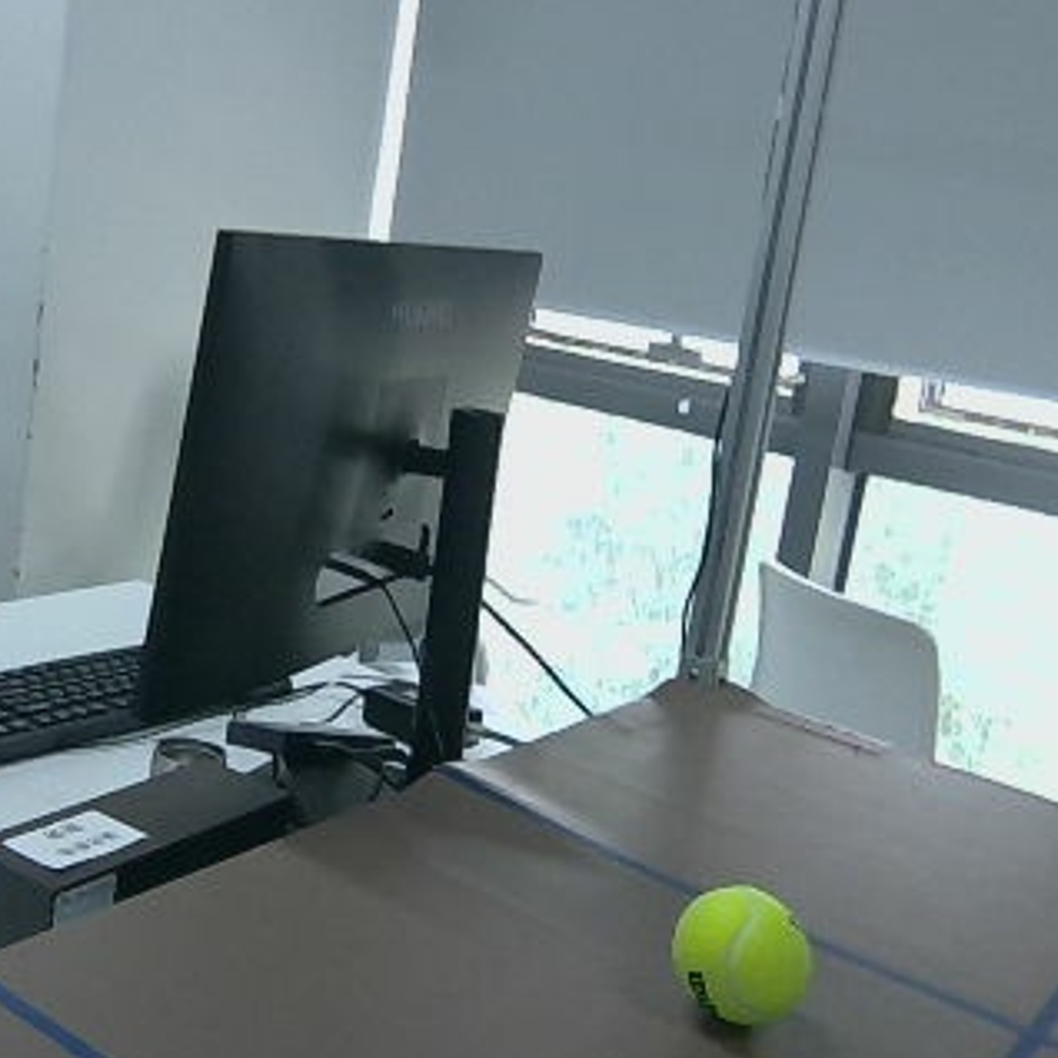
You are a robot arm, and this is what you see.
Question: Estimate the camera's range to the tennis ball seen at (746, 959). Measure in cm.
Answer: 75.9 cm from the camera.

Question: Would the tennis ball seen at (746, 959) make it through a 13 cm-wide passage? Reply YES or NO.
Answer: YES

